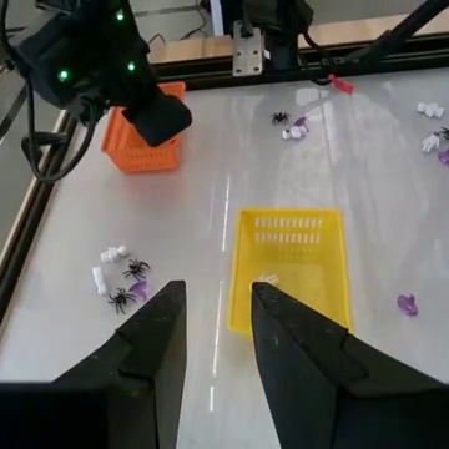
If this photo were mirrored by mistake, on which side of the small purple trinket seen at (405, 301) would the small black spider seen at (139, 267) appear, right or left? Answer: right
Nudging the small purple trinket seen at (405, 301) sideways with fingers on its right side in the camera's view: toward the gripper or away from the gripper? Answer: toward the gripper
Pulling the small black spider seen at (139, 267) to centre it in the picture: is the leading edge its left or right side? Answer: right
